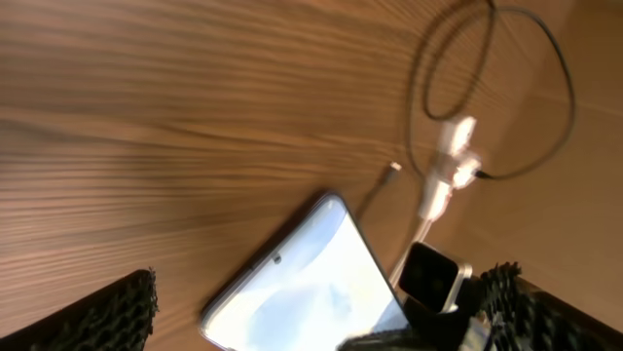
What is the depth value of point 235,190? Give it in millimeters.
257 millimeters, roughly.
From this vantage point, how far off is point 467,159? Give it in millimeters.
501 millimeters or so.
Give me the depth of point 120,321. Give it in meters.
Roughly 0.08 meters from the viewpoint.
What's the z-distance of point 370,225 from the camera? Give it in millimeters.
Maybe 468 millimeters.
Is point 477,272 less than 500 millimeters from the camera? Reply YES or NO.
NO
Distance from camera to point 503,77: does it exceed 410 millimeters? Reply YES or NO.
YES
